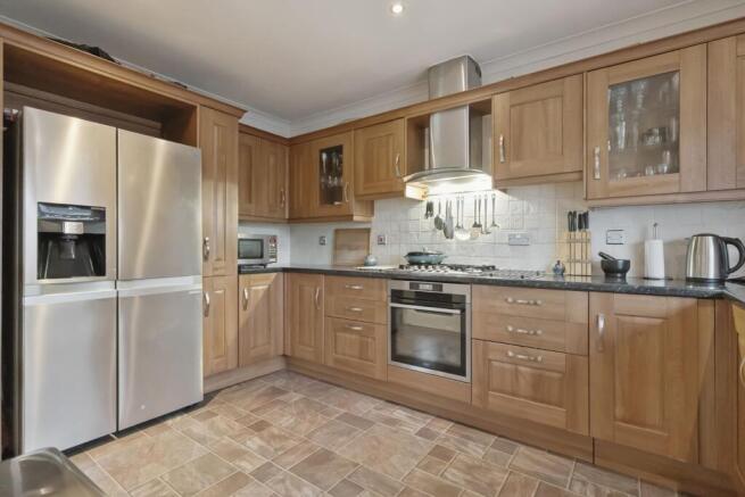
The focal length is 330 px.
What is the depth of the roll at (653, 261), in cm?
191.0
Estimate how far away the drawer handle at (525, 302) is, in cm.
183.1
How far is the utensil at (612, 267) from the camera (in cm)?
195.0
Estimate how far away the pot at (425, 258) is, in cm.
255.0
